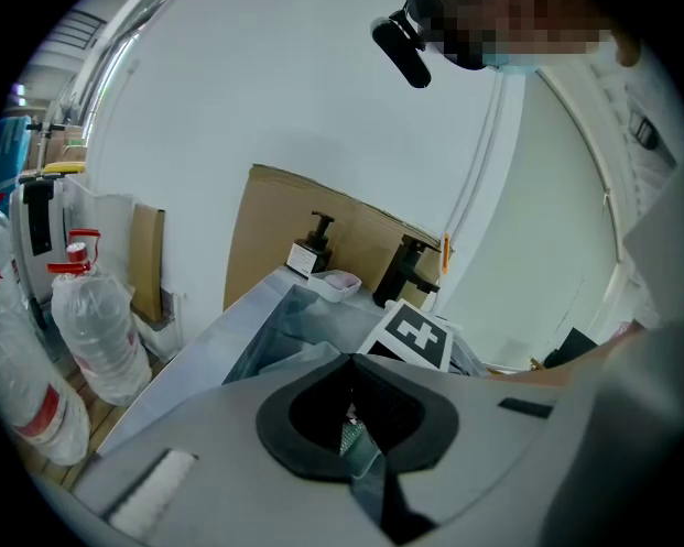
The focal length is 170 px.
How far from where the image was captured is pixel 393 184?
399 millimetres

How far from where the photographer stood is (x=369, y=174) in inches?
15.45

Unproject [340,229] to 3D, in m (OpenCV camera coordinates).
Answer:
(-0.003, -0.113, 0.418)

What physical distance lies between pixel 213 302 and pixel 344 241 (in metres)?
0.517

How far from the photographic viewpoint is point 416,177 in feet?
1.287

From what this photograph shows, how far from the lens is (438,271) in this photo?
0.385 meters

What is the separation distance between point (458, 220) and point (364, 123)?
382 millimetres

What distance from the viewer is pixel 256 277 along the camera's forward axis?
0.462m

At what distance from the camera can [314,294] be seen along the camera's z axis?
31.7 centimetres

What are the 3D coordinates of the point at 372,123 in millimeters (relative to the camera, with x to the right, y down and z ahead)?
(80, -398, 348)

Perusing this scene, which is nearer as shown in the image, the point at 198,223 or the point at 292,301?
the point at 292,301

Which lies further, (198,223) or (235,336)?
(198,223)

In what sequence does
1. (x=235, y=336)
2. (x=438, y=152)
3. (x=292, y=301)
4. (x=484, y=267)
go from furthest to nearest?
(x=484, y=267), (x=438, y=152), (x=292, y=301), (x=235, y=336)

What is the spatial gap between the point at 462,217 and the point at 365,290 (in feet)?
1.195

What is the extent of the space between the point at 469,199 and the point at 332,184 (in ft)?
1.329

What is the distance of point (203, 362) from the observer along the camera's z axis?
0.364 ft

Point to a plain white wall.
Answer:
(323, 104)

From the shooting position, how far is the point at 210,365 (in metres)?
0.112
